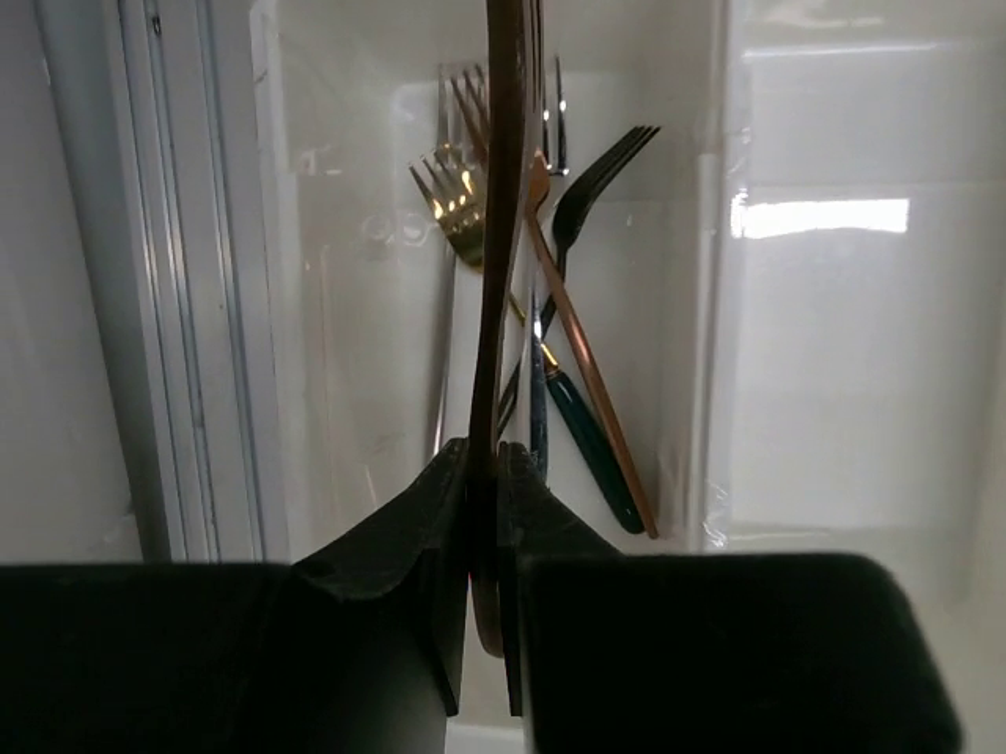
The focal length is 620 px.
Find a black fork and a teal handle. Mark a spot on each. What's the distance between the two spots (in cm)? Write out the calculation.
Black fork: pixel (601, 176), depth ≈ 26.0 cm
Teal handle: pixel (593, 445), depth ≈ 28.1 cm
Offset in the image plane ≈ 11.6 cm
Depth offset = 28.1 - 26.0 = 2.1 cm
Total distance = sqrt(offset in the image plane^2 + depth offset^2) = sqrt(11.6^2 + 2.1^2) = 11.8 cm
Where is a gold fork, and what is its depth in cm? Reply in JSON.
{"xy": [453, 209], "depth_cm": 27.3}
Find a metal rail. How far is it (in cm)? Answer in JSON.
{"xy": [175, 314], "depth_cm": 33.4}
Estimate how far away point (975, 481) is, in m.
0.258
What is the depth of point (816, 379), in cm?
26.2
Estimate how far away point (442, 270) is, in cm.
28.3
